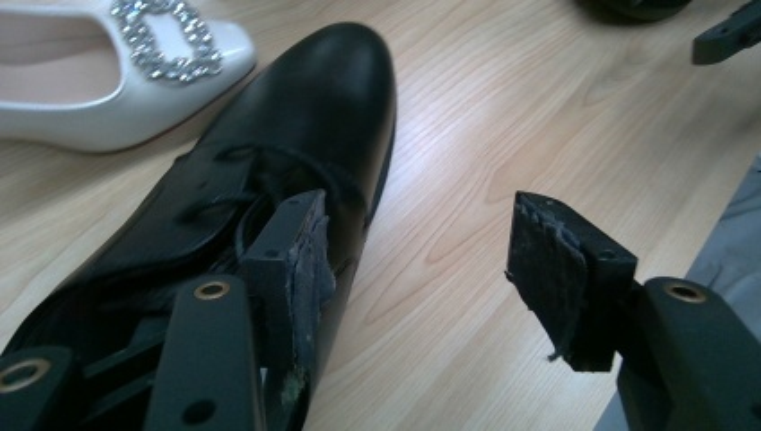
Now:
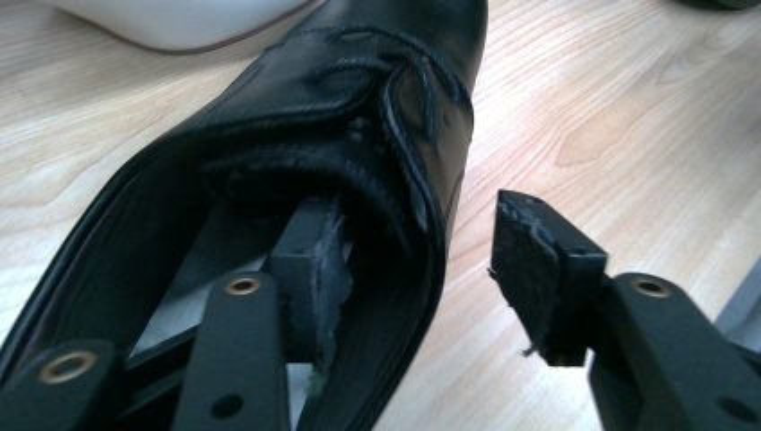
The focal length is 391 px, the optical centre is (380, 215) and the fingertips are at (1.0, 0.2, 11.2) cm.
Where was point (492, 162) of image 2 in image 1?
[422, 209]
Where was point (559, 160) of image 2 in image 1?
[488, 197]
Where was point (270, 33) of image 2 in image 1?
[198, 120]
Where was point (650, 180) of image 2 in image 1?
[581, 202]
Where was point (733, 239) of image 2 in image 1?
[666, 249]
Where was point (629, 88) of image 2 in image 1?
[555, 115]
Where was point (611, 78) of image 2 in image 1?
[536, 107]
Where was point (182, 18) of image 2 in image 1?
[109, 127]
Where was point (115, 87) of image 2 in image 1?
[60, 191]
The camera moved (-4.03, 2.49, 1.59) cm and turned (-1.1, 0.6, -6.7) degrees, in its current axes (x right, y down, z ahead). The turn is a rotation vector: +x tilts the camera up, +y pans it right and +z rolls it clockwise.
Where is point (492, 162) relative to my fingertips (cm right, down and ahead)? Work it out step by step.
Same point in image 1: (422, 209)
Lens distortion: small
With the camera's turn undone = (422, 209) rotated by (1.1, -0.6, 6.7) degrees = (419, 206)
Shift in x = 419 − 492 = -73 px
Pixels from centre = 419 − 380 = 39 px
Depth = (focal length × move right − pixels from centre × move ahead) / shift = (391 × (-4.03) − 39 × 1.59) / (-73) = (-1575.73 − 62.01) / (-73) = -1637.74 / (-73) = 22.4 cm
Right of the camera = (x − centre x) × depth / focal length = (492 − 380) × 22.4 / 391 = 6.4 cm
Down from the camera = (y − centre y) × depth / focal length = (162 − 215) × 22.4 / 391 = -3.0 cm
From the fingertips = (right, down, depth) − fingertips = (6.4, -3.0, 22.4) − (1.0, 0.2, 11.2) = (5.4, -3.2, 11.2) cm
If I closed now, would that point be between the fingertips? no
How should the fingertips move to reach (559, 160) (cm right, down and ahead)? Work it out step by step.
Same point in image 1: (488, 197)
Lens distortion: small
With the camera's turn undone = (488, 197) rotated by (1.1, -0.6, 6.7) degrees = (485, 202)
Shift in x = 485 − 559 = -74 px
Pixels from centre = 485 − 380 = 105 px
Depth = (focal length × move right − pixels from centre × move ahead) / shift = (391 × (-4.03) − 105 × 1.59) / (-74) = (-1575.73 − 166.95) / (-74) = -1742.68 / (-74) = 23.5 cm
Right of the camera = (x − centre x) × depth / focal length = (559 − 380) × 23.5 / 391 = 10.8 cm
Down from the camera = (y − centre y) × depth / focal length = (160 − 215) × 23.5 / 391 = -3.3 cm
From the fingertips = (right, down, depth) − fingertips = (10.8, -3.3, 23.5) − (1.0, 0.2, 11.2) = (9.8, -3.5, 12.3) cm
If I closed now, would that point be between the fingertips? no
